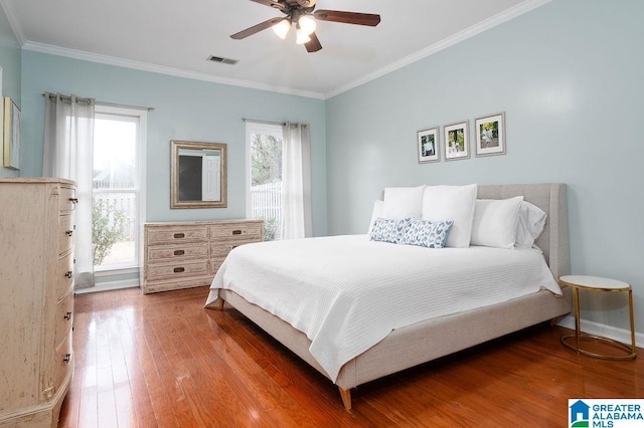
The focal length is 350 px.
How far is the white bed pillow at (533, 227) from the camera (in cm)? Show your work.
Endpoints: (532, 203), (524, 248)
Real span ~ 37.5 cm
Span in the image = sqrt((532 - 524)**2 + (248 - 203)**2) = 46 px
Depth = focal length * real span / span in the image = 350 * 37.5 / 46 = 285.3 cm
